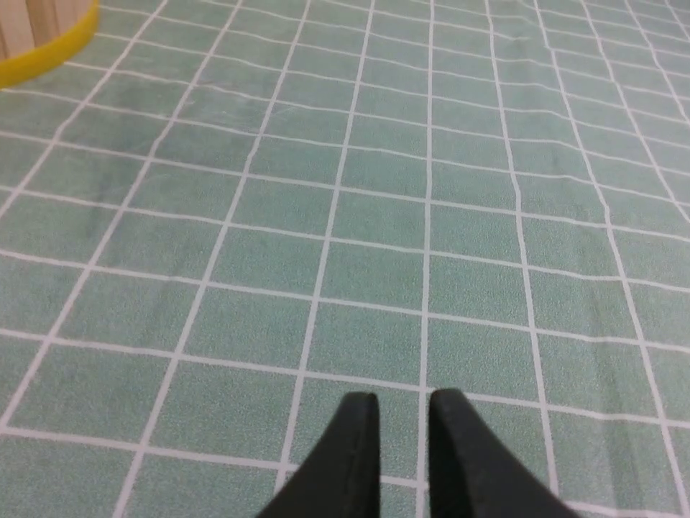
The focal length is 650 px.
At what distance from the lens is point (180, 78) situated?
1.337 ft

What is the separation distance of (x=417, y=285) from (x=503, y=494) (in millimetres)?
224

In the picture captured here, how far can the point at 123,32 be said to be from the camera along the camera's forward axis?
1.441ft

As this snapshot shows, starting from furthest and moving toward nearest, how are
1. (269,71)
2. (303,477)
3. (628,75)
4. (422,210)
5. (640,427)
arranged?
1. (628,75)
2. (269,71)
3. (422,210)
4. (640,427)
5. (303,477)

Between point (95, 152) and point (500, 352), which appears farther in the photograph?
point (95, 152)

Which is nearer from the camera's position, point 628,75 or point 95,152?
point 95,152

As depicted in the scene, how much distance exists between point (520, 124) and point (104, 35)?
0.900 ft

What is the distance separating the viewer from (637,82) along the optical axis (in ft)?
1.605

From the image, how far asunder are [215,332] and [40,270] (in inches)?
3.19

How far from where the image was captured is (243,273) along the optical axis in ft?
0.967

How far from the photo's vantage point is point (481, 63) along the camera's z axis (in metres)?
0.478

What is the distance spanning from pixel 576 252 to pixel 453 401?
0.813 feet

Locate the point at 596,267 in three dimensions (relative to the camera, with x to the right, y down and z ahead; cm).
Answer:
(12.8, 0.5, 32.5)

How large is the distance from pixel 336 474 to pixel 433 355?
0.627ft

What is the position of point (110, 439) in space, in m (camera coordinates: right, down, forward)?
(-0.081, 0.062, 0.229)

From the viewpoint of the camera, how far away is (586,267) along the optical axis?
325mm

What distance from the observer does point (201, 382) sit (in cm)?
25.0

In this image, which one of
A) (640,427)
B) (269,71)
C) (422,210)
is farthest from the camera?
(269,71)

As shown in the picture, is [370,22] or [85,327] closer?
[85,327]

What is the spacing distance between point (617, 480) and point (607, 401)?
0.120 ft

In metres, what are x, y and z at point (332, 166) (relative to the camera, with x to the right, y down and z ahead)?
(-0.007, -0.051, 0.363)

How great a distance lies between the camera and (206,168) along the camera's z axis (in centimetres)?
34.7

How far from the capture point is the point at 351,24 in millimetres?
497
